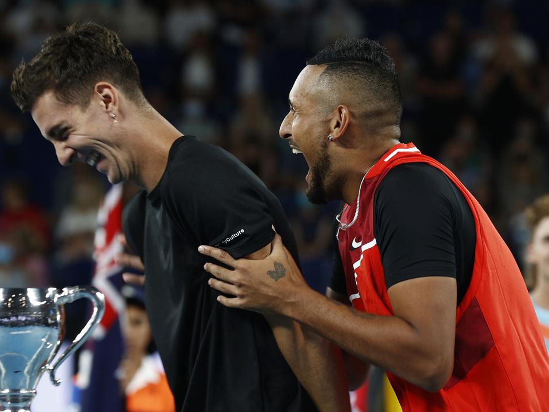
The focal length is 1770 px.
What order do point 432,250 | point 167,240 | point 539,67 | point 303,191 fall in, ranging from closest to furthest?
point 432,250 → point 167,240 → point 303,191 → point 539,67

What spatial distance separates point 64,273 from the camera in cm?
1560

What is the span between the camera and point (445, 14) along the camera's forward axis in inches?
913

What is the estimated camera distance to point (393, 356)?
453 centimetres

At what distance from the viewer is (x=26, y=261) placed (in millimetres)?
16211

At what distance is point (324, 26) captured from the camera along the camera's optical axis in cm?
2248

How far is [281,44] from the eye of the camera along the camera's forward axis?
2241 cm

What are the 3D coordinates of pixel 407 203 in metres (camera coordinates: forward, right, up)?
(4.66, 0.35, 0.01)

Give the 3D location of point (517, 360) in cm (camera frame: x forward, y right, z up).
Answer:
(488, 67, -42)

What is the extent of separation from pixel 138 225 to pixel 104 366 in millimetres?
3976

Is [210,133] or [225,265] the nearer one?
[225,265]

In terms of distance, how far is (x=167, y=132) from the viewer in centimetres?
544

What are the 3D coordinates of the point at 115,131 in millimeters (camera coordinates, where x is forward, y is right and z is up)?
(5314, -475, 223)

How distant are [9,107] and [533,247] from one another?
11.1m

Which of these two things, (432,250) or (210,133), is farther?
(210,133)

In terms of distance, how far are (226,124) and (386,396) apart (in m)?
8.88

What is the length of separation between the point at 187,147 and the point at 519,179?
1338 centimetres

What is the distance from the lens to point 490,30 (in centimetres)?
2210

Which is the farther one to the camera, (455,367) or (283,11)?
(283,11)

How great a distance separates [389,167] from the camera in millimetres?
4940

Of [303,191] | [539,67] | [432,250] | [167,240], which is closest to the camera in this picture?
[432,250]

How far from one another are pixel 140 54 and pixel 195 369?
16.2 meters

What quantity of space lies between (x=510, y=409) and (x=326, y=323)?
0.59 meters
